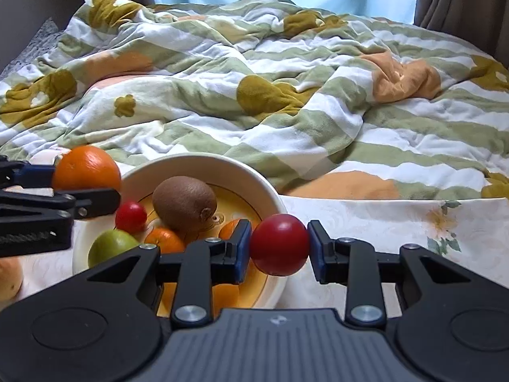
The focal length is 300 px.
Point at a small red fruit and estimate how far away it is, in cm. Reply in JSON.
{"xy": [278, 248], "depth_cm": 11.9}
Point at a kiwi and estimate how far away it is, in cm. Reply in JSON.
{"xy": [185, 201], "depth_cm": 23.4}
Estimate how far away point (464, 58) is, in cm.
74.3
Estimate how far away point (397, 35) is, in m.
0.888
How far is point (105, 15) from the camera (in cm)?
83.8
